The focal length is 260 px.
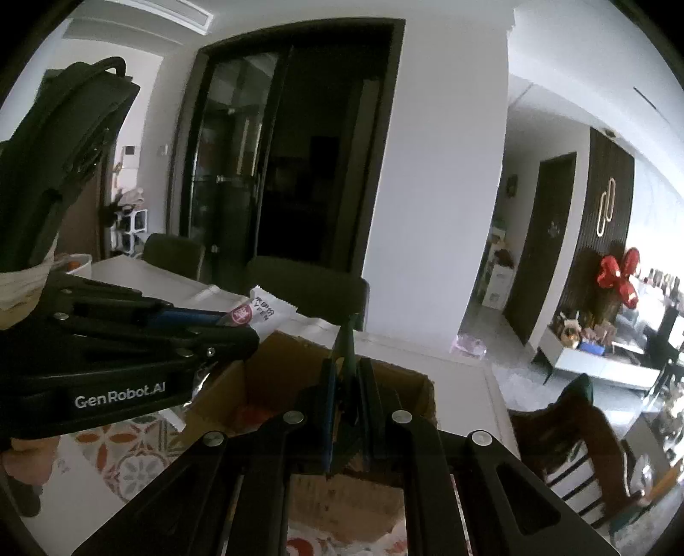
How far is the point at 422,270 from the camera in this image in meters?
1.307

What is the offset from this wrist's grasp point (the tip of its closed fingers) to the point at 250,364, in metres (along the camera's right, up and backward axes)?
(-0.126, -0.054, -0.190)

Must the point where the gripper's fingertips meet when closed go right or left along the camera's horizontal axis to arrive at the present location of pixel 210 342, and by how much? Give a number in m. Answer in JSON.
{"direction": "left", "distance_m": 0.062}

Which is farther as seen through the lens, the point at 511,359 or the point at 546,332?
the point at 511,359

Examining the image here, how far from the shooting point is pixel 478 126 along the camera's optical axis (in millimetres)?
990

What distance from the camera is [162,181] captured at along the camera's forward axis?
1.534m

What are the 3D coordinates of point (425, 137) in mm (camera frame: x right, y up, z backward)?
(387, 764, -1080)

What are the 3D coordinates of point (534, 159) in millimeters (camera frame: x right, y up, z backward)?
(2487, 1785, -2475)

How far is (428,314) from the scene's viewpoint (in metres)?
1.381

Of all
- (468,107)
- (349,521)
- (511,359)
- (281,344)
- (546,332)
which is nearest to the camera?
(349,521)

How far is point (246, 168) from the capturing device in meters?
1.481

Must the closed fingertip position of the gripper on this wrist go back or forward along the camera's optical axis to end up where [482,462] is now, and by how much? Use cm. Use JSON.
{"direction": "back", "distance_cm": 7.6}

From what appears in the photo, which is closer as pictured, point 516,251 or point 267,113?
point 267,113

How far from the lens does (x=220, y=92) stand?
1.320 metres

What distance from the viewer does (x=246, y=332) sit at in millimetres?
143

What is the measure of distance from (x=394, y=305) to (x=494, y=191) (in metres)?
0.807

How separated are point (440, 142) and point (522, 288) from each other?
2381mm

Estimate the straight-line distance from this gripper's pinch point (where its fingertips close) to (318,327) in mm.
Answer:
499

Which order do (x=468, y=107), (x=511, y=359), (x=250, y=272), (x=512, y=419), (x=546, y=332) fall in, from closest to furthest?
(x=512, y=419) < (x=250, y=272) < (x=468, y=107) < (x=546, y=332) < (x=511, y=359)

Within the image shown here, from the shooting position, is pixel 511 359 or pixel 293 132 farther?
pixel 511 359

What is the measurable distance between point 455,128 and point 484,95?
279mm

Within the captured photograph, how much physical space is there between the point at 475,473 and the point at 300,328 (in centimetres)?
57.0

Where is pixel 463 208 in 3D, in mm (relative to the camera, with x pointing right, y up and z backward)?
(574, 424, -1156)

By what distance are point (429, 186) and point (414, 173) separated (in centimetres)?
9.9

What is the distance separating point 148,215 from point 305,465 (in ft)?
7.794

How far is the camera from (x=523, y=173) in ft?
9.442

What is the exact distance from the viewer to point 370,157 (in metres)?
1.251
